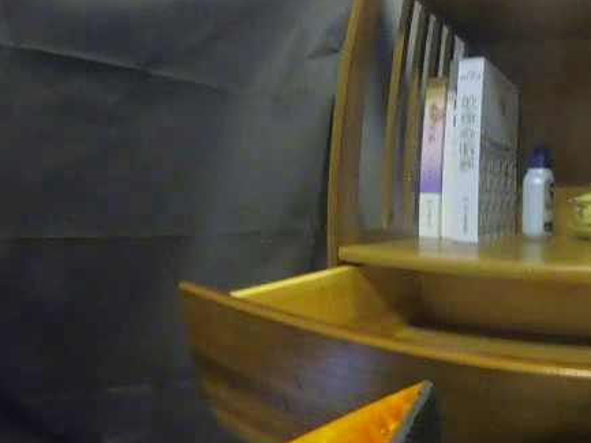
The 3D distance between the surface at x=183, y=38 and the small white bottle at pixel x=538, y=195 comes to 0.839 m.
In this image, the depth of the small white bottle at pixel x=538, y=195 is roughly 0.481 m.
The range from the camera to the surface at x=445, y=267 is 0.354 m.
The distance from the camera to the surface at x=183, y=38 is 0.921 m.
Between the surface at x=199, y=335 and the surface at x=586, y=243, the greater distance from the camera belongs to the surface at x=586, y=243.
The distance from the camera to the surface at x=329, y=247 is 0.437 m.
Of the surface at x=306, y=60 and the surface at x=396, y=92, the lower depth value goes to the surface at x=396, y=92.
